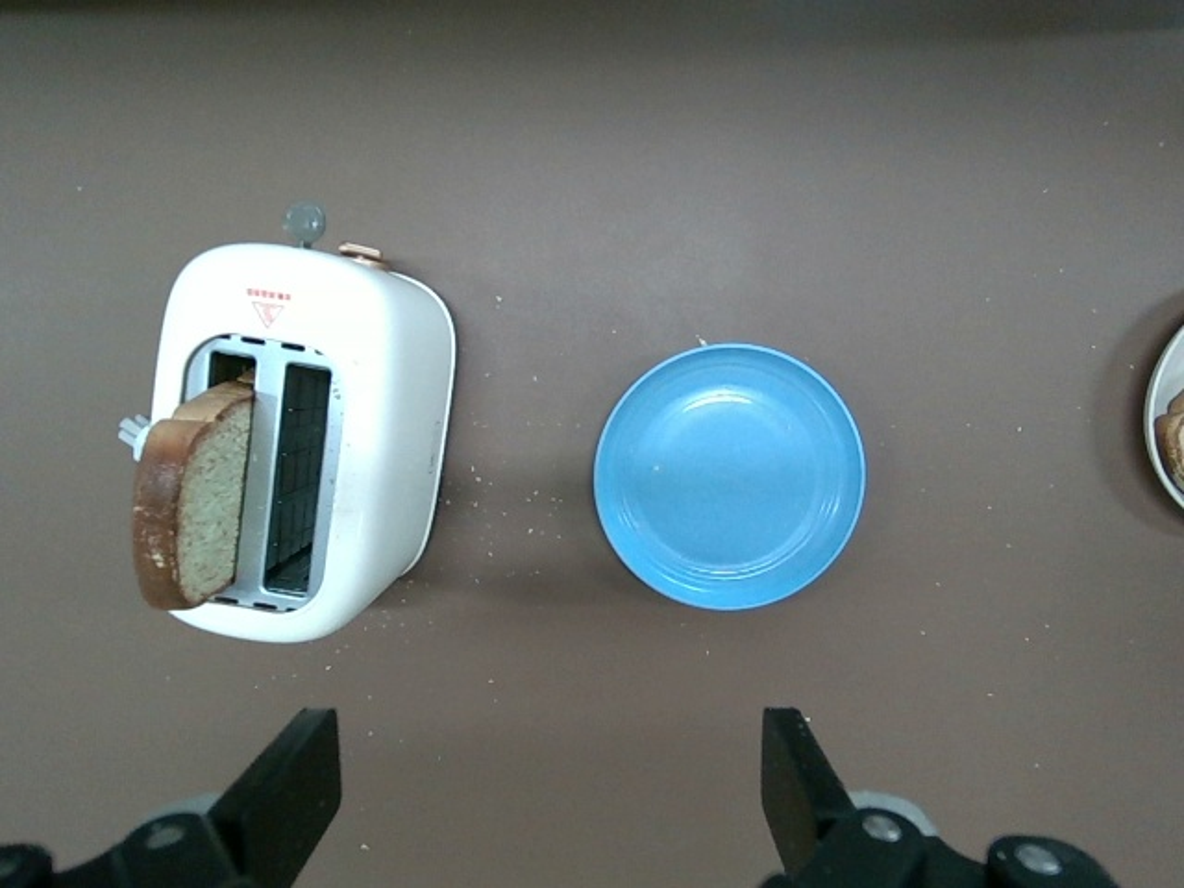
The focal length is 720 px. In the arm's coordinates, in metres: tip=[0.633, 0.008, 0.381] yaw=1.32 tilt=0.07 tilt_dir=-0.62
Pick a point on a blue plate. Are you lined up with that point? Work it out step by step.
Blue plate: pixel (729, 480)
Going straight down, the gripper lands at: (597, 461)
Error right in the image ≈ 0.100 m
Error up in the image ≈ -0.019 m
Image right, in the arm's axes = (cos(yaw), sin(yaw)) = (cos(1.32), sin(1.32)) = (0.248, 0.969)
Image up, in the arm's axes = (-sin(yaw), cos(yaw)) = (-0.969, 0.248)
Move = error right × image right + error up × image up = 0.100 × (0.248, 0.969) + (-0.019) × (-0.969, 0.248) = (0.043, 0.092) m
New position = tip + move = (0.633, 0.008) + (0.043, 0.092) = (0.676, 0.100) m
Length of the move = √(0.043² + 0.092²) = 0.102 m
Lined up (within 0.02 m)? 0.102 ≥ 0.02, so no
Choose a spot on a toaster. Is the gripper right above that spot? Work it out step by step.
Toaster: pixel (346, 343)
Going straight down, the gripper lands at: (597, 461)
Error right in the image ≈ -0.126 m
Error up in the image ≈ 0.089 m
Image right, in the arm's axes = (cos(yaw), sin(yaw)) = (cos(1.32), sin(1.32)) = (0.248, 0.969)
Image up, in the arm's axes = (-sin(yaw), cos(yaw)) = (-0.969, 0.248)
Move = error right × image right + error up × image up = -0.126 × (0.248, 0.969) + 0.089 × (-0.969, 0.248) = (-0.117, -0.100) m
New position = tip + move = (0.633, 0.008) + (-0.117, -0.100) = (0.516, -0.092) m
Length of the move = √((-0.117)² + (-0.100)²) = 0.154 m
Lined up (within 0.02 m)? 0.154 ≥ 0.02, so no
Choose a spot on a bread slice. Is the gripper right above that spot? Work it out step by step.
Bread slice: pixel (187, 513)
Going straight down, the gripper lands at: (597, 461)
Error right in the image ≈ -0.186 m
Error up in the image ≈ 0.011 m (as if seen from straight overhead; perspective puts the point's pixel below the landing spot)
Image right, in the arm's axes = (cos(yaw), sin(yaw)) = (cos(1.32), sin(1.32)) = (0.248, 0.969)
Image up, in the arm's axes = (-sin(yaw), cos(yaw)) = (-0.969, 0.248)
Move = error right × image right + error up × image up = -0.186 × (0.248, 0.969) + 0.011 × (-0.969, 0.248) = (-0.057, -0.178) m
New position = tip + move = (0.633, 0.008) + (-0.057, -0.178) = (0.576, -0.170) m
Length of the move = √((-0.057)² + (-0.178)²) = 0.187 m
Lined up (within 0.02 m)? 0.187 ≥ 0.02, so no
